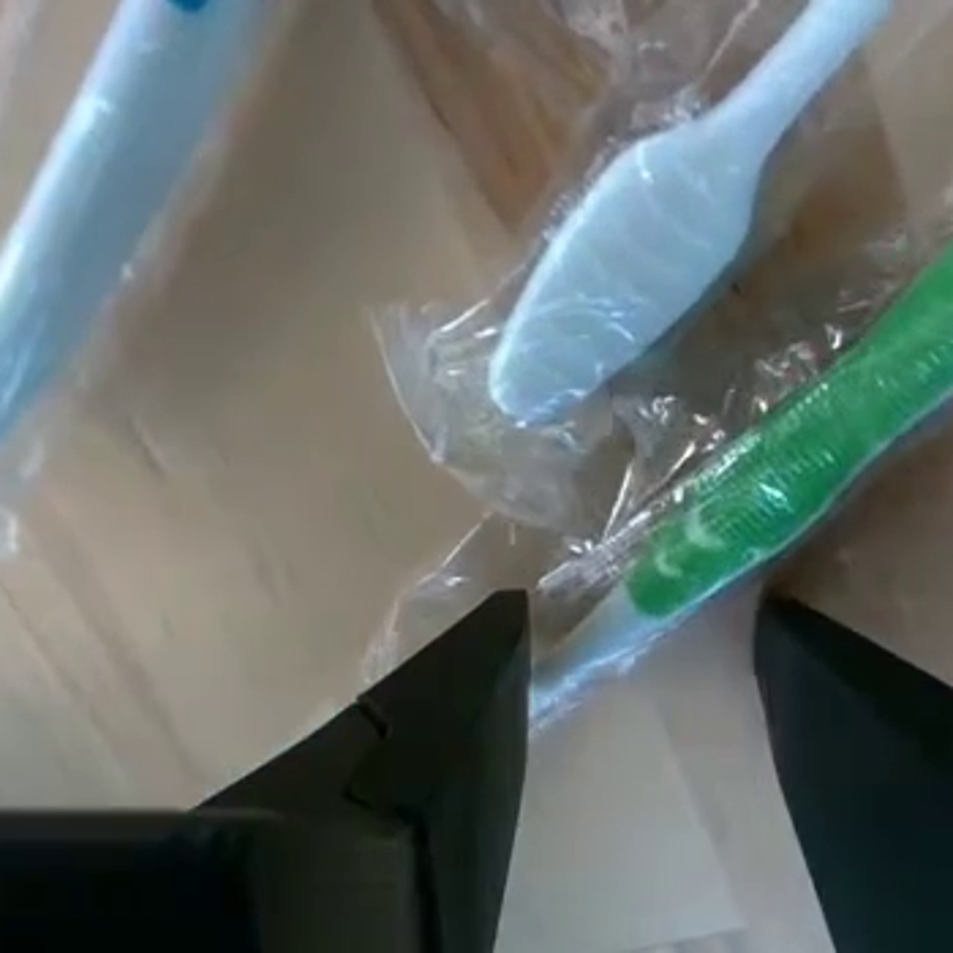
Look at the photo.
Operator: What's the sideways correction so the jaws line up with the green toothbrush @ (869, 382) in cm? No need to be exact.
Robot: My estimate is 2 cm to the right.
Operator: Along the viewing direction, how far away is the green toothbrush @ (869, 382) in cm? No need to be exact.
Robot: Around 8 cm.
